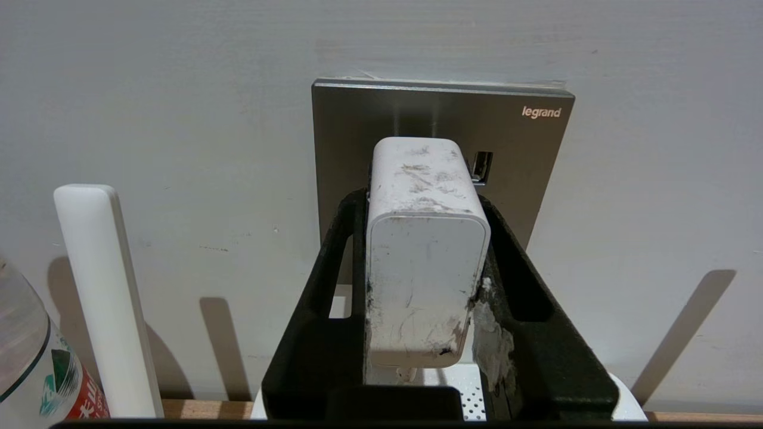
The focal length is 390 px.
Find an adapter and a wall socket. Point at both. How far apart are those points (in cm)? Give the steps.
Adapter: pixel (426, 251), depth ≈ 9.9 cm
Wall socket: pixel (524, 143), depth ≈ 13.6 cm
Difference in the image plane ≈ 5.2 cm
Depth difference = 13.6 - 9.9 = 3.7 cm
Total distance = √(difference in the image plane² + depth difference²) = √(5.2² + 3.7²) = 6.4 cm
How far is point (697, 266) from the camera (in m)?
0.178
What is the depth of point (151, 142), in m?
0.146
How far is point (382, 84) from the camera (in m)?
0.127
